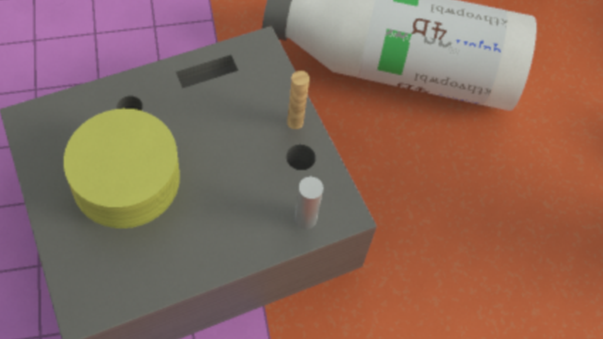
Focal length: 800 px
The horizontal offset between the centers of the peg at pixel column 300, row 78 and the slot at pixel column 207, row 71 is 5 cm.
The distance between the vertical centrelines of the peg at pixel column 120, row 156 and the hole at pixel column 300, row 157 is 8 cm.
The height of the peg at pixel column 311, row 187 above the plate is 3 cm.
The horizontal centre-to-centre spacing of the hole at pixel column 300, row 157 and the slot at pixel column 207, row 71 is 7 cm.
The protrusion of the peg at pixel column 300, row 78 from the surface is 4 cm.
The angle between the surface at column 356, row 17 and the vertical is 63°.
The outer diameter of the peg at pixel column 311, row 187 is 1 cm.
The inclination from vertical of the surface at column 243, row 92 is 90°.
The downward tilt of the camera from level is 61°.
